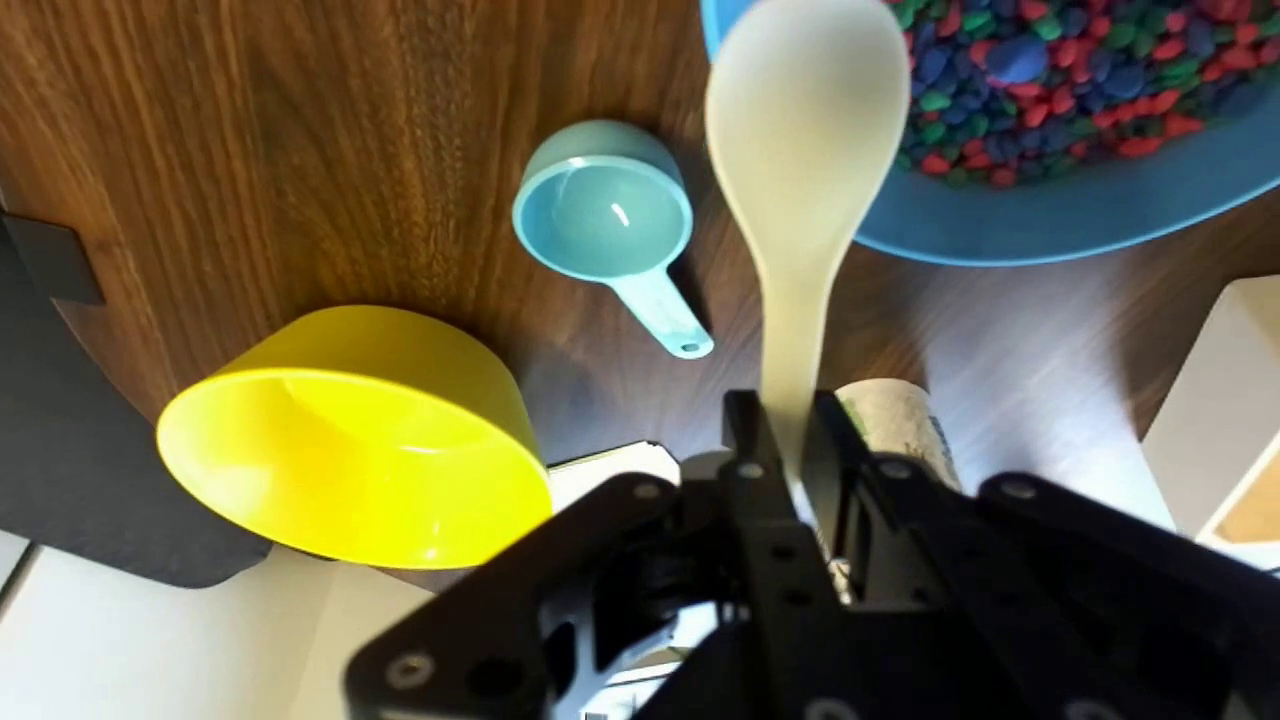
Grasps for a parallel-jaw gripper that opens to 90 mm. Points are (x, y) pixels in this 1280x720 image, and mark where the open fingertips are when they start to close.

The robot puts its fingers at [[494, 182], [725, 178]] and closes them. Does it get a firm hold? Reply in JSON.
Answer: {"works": true}

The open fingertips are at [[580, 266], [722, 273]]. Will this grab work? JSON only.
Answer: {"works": true}

